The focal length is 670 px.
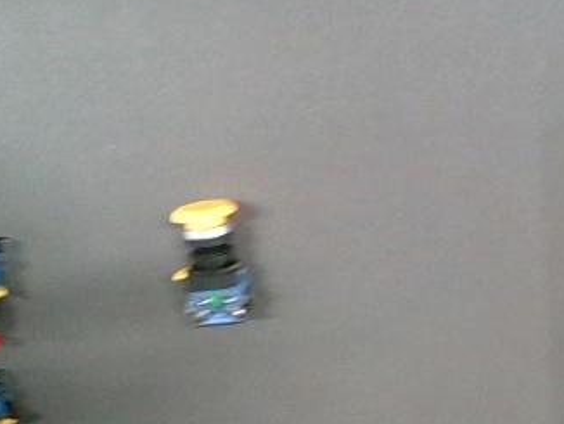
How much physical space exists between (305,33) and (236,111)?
0.065 metres

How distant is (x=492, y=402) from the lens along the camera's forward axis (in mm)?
454

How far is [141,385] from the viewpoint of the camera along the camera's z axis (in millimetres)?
491

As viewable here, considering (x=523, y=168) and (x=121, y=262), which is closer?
(x=523, y=168)

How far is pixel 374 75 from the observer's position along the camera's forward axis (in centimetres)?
42.7

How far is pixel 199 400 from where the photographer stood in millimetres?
486

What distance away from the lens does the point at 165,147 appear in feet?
1.495

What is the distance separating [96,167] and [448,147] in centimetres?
23.0

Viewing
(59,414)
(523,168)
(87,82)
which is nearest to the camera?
(523,168)

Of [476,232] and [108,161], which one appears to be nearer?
[476,232]

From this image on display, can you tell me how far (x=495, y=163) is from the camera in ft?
1.392

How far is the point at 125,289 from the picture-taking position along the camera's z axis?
1.571ft

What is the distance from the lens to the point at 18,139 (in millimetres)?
469

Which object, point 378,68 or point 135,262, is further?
point 135,262

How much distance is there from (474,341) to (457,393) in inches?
1.63

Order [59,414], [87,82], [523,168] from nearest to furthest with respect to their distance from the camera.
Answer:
[523,168]
[87,82]
[59,414]

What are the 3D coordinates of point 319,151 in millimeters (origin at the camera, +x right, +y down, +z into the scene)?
(25, -38, 441)

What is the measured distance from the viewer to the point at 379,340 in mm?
458

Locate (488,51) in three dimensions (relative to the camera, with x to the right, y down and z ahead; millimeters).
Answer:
(128, -99, 413)

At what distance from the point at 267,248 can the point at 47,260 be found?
0.495 ft

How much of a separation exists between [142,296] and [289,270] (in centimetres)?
10.4

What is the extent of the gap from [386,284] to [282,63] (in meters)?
0.158

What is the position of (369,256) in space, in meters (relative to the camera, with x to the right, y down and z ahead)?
(0.059, 0.030, 0.449)
